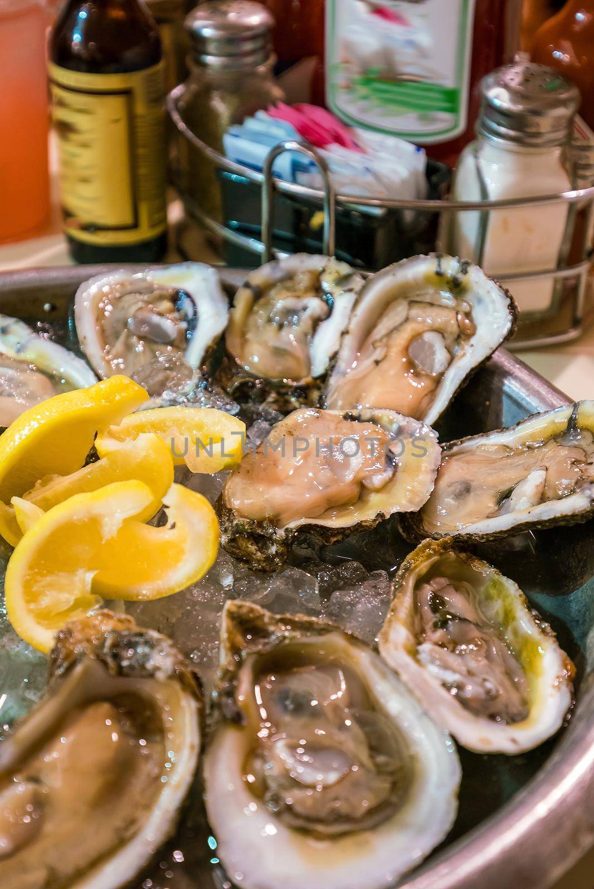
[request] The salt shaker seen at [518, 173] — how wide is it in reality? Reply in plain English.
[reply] 0.047 m wide.
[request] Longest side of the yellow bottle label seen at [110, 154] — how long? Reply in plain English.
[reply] About 0.075 m, I think.
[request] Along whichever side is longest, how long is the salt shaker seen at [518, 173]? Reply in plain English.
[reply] I'd say 0.100 m.
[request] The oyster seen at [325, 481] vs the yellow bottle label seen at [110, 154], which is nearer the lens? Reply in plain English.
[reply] The oyster is in front.
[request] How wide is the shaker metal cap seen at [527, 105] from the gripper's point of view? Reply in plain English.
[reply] About 0.037 m across.
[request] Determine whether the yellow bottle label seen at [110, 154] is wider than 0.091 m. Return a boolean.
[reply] false
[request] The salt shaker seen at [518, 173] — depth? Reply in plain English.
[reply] 0.546 m, roughly.
